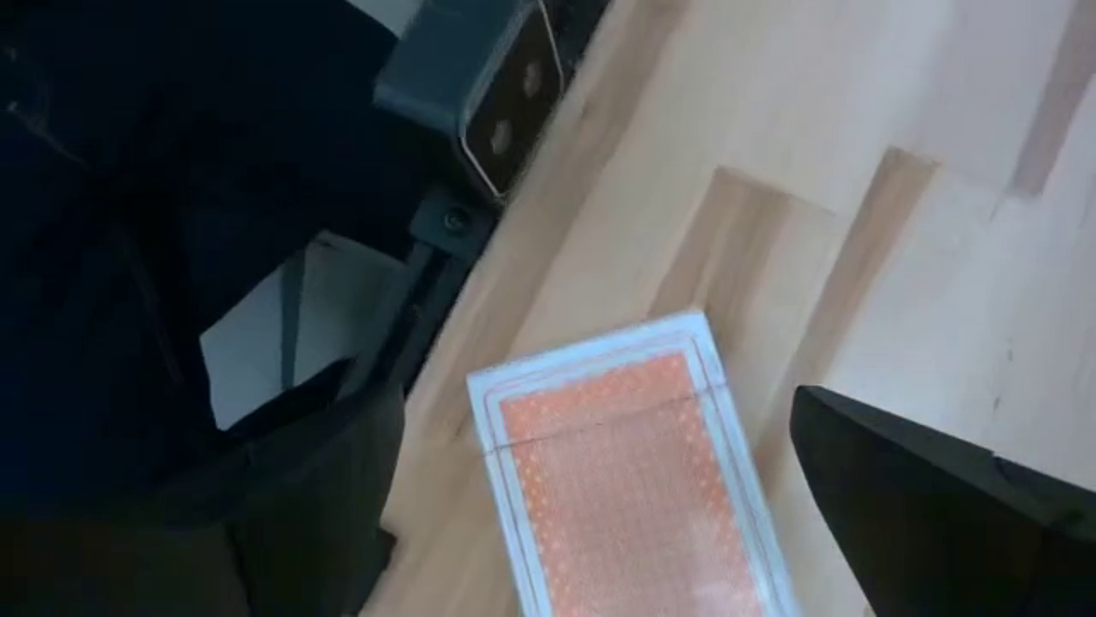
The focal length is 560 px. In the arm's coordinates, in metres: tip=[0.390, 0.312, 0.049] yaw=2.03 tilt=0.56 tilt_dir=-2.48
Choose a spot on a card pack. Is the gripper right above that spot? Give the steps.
Card pack: at (625, 472)
Spot straight below the gripper: (604, 410)
Error right in the picture ≈ 0.005 m
Error up in the picture ≈ -0.016 m
Picture right, in the arm's axes = (cos(yaw), sin(yaw)) = (cos(2.03), sin(2.03)) = (-0.443, 0.896)
Picture up, in the arm's axes = (-sin(yaw), cos(yaw)) = (-0.896, -0.443)
Move = error right · picture right + error up · picture up = 0.005 · (-0.443, 0.896) + (-0.016) · (-0.896, -0.443) = (0.012, 0.012) m
Target = tip + move = (0.390, 0.312) + (0.012, 0.012) = (0.402, 0.324) m
Distance to move = √(0.012² + 0.012²) = 0.017 m
Lined up (within 0.02 m)? 0.017 < 0.02, so yes
